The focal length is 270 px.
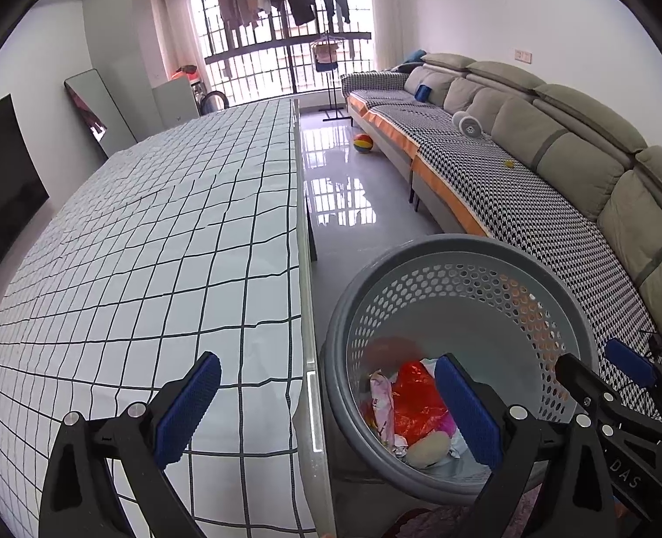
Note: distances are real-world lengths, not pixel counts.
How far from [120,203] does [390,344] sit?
0.542 m

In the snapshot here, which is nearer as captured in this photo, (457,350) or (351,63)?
(457,350)

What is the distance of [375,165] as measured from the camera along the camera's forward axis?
193.4 centimetres

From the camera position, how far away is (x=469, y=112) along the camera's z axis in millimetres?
1352

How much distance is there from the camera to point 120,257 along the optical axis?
27.0 centimetres

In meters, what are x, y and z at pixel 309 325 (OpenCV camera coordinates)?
(-0.015, 0.040, 0.187)

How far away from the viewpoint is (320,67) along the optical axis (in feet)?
8.681

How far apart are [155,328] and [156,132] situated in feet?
7.774

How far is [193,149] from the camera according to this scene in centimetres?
51.3

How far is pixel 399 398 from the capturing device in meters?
0.334

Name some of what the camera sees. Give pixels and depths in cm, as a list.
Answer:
- white black-grid cloth (154,250): 26.9 cm

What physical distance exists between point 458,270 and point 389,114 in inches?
60.84

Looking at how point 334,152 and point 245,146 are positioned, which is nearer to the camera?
point 245,146

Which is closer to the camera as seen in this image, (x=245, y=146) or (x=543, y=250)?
(x=245, y=146)

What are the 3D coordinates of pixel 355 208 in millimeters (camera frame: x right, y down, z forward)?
(142, -357, 1561)

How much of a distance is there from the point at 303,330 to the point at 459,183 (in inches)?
36.38

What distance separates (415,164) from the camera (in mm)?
1155

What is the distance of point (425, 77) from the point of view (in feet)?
6.007
